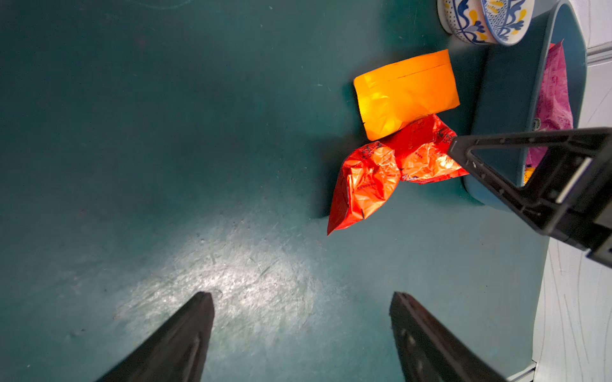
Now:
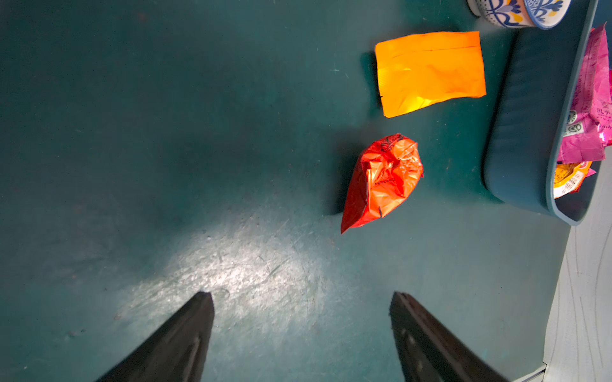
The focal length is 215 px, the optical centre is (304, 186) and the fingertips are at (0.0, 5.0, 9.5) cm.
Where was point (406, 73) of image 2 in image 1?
[384, 100]
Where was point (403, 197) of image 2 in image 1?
[383, 199]
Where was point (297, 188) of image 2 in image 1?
[285, 193]
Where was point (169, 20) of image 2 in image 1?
[166, 44]
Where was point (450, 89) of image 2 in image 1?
[425, 107]
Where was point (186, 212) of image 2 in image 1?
[181, 217]
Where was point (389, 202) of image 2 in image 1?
[371, 204]
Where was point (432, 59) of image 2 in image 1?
[406, 84]
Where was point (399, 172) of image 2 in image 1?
[379, 177]
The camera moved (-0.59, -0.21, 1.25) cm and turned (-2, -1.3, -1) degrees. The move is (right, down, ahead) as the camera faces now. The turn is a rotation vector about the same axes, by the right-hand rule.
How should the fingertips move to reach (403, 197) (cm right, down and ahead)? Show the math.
Match in image 1: (383, 199)
Lens distortion: small
With the camera's turn undone = (383, 199) rotated by (2, 1.3, 1) degrees = (388, 193)
Shift in x = 388 − 403 = -15 px
Pixels from centre = 388 − 304 = 84 px
Depth = (focal length × move right − pixels from centre × move ahead) / shift = (215 × (-0.59) − 84 × 1.25) / (-15) = (-126.85 − 105) / (-15) = -231.85 / (-15) = 15.5 cm
Right of the camera = (x − centre x) × depth / focal length = (403 − 304) × 15.5 / 215 = 7.1 cm
Down from the camera = (y − centre y) × depth / focal length = (197 − 186) × 15.5 / 215 = 0.8 cm
From the fingertips = (right, down, depth) − fingertips = (7.1, 0.8, 15.5) − (0.0, 5.0, 9.5) = (7.1, -4.2, 6.0) cm
Between the fingers? no
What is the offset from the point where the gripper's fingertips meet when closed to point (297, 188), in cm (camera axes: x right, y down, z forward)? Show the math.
Match in image 1: (285, 193)
Lens distortion: small
With the camera's turn undone = (285, 193) rotated by (2, 1.3, 1) degrees = (290, 185)
Shift in x = 290 − 297 = -7 px, too small to triangulate
Estimated depth ≈ 15.9 cm
Right of the camera = (x − centre x) × depth / focal length = (297 − 304) × 15.9 / 215 = -0.5 cm
Down from the camera = (y − centre y) × depth / focal length = (188 − 186) × 15.9 / 215 = 0.1 cm
From the fingertips = (right, down, depth) − fingertips = (-0.5, 0.1, 15.9) − (0.0, 5.0, 9.5) = (-0.5, -4.9, 6.4) cm
Between the fingers? no
